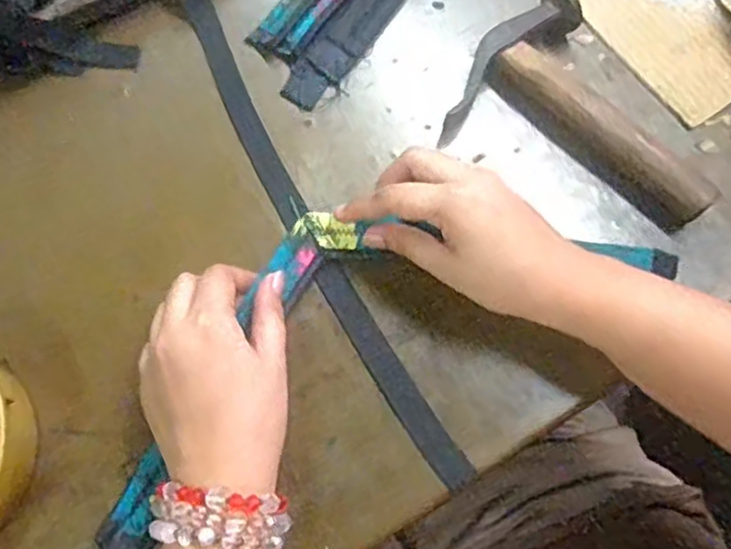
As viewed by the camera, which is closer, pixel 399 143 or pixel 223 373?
pixel 223 373

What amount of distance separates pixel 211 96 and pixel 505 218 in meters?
0.214

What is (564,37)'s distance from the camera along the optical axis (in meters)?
0.476

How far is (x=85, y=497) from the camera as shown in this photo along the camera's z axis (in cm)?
36.4

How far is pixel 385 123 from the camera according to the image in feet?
1.453

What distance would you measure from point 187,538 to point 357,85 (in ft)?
0.955

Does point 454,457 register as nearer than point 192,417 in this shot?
No

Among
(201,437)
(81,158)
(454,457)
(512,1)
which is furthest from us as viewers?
(512,1)

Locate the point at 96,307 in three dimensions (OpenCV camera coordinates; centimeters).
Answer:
(-16.4, 2.0, 40.4)

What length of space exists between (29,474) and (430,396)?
22.3 cm

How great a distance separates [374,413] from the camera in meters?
0.388

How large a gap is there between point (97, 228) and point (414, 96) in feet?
0.733

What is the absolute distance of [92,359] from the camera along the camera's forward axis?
394 mm

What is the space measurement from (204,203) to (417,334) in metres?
0.156

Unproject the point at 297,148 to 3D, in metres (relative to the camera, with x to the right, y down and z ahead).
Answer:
(-0.046, -0.083, 0.436)

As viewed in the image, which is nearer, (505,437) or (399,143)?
(505,437)

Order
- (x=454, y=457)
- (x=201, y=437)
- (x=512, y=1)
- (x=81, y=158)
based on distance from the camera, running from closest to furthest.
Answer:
(x=201, y=437)
(x=454, y=457)
(x=81, y=158)
(x=512, y=1)

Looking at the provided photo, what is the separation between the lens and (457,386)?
39.6 cm

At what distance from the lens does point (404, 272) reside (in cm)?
41.3

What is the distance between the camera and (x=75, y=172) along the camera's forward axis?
1.391 ft

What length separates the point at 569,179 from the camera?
44.4 centimetres

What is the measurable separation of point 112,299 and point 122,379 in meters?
0.049

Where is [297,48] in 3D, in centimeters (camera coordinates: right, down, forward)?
(-4.7, -15.4, 45.2)
